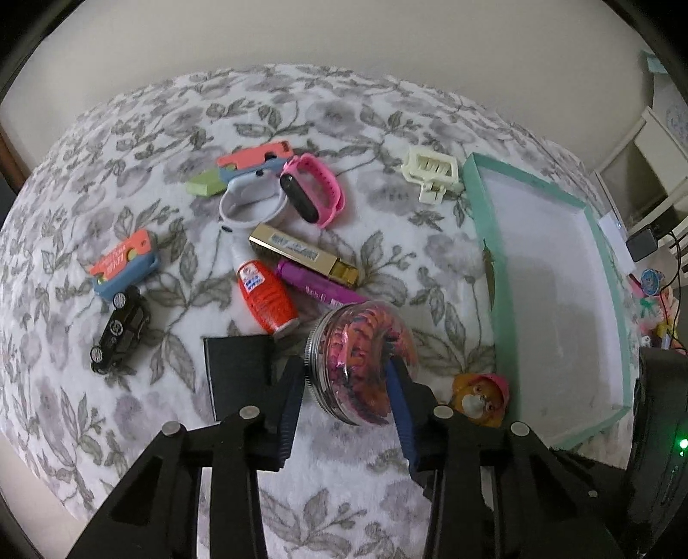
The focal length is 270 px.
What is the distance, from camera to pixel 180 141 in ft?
0.773

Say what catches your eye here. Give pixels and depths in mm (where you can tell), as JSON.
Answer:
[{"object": "round clear jar", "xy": [360, 360]}, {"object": "floral blanket", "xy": [387, 112], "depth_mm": 278}]

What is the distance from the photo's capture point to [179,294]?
0.176m

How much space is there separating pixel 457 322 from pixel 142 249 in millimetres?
260

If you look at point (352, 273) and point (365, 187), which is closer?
point (352, 273)

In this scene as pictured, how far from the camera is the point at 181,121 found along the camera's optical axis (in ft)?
0.824

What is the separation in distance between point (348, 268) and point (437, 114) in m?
0.305

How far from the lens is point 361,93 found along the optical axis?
11.73 inches

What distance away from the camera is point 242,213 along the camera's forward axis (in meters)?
0.206

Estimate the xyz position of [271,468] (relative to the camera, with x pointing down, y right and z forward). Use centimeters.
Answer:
(5.3, -2.2, 6.7)

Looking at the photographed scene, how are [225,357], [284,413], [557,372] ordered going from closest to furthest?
1. [284,413]
2. [225,357]
3. [557,372]

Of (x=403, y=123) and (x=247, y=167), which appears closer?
(x=247, y=167)

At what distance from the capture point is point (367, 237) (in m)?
0.211

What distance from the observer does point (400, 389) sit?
9.5 centimetres

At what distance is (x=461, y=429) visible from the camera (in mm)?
67

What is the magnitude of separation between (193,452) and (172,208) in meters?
0.223

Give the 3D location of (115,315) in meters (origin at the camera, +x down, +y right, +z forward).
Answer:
(0.014, -0.160, 0.135)

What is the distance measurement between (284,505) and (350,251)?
19.4cm
